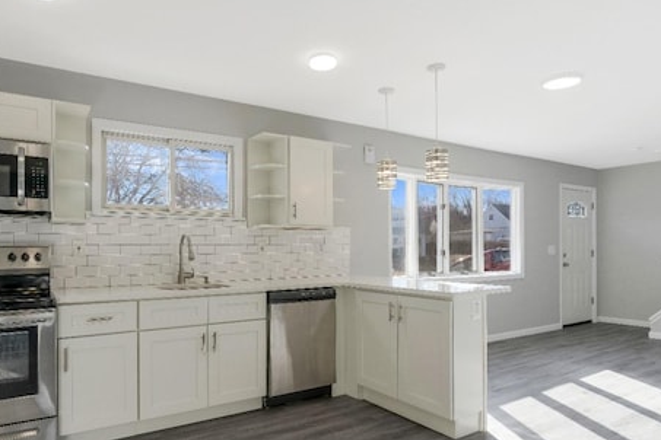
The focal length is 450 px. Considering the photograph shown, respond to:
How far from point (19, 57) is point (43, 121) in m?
0.58

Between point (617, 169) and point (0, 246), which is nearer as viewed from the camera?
point (0, 246)

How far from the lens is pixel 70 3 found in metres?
2.37

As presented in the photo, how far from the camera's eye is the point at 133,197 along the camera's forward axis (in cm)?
350

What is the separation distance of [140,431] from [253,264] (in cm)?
164

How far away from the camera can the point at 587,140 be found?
5.75 m

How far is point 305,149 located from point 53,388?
261cm

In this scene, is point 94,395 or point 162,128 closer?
point 94,395

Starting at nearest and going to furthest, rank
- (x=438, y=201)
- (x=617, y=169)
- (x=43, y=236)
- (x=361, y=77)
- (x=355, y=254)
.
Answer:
(x=43, y=236) → (x=361, y=77) → (x=355, y=254) → (x=438, y=201) → (x=617, y=169)

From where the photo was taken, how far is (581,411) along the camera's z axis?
135 inches

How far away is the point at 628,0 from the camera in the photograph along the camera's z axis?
2.56 metres

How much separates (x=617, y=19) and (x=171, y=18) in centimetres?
250

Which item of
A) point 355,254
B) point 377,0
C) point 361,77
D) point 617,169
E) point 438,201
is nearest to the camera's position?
point 377,0

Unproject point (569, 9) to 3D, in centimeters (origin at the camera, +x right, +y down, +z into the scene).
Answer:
(127, -112, 263)

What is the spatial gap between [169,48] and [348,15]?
1.18 metres

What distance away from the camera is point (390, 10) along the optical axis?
256 centimetres

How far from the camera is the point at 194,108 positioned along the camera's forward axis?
3779 millimetres

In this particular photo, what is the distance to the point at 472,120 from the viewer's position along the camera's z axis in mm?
4781

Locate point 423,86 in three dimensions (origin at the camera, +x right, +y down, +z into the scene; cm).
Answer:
(72, -105, 375)

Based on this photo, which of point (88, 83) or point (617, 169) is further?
point (617, 169)

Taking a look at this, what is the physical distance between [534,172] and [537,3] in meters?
4.59

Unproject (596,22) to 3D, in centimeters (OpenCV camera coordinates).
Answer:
(149, -111, 280)

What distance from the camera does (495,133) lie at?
17.5 feet
